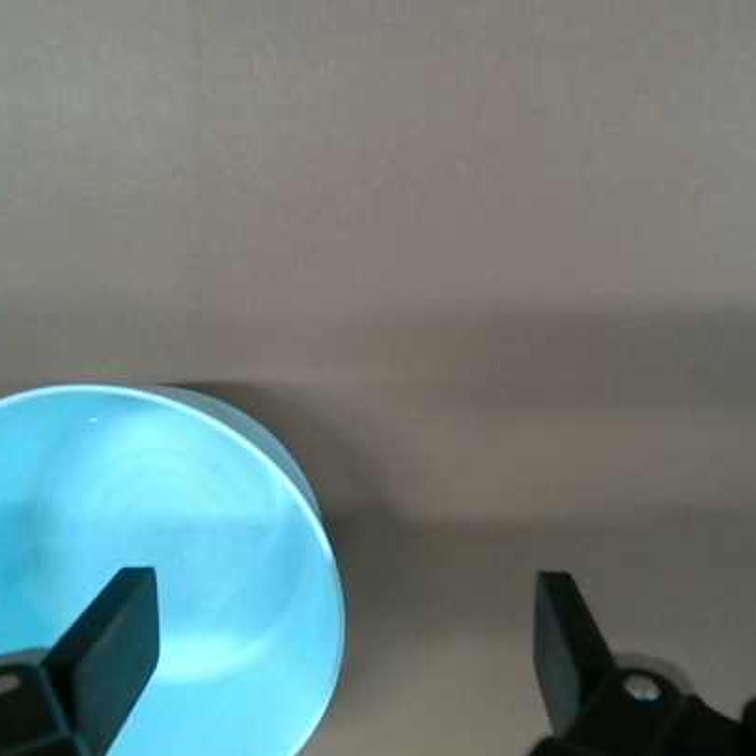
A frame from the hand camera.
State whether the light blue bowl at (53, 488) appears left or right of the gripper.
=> left
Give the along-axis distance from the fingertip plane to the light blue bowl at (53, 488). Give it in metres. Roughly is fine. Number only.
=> 0.06
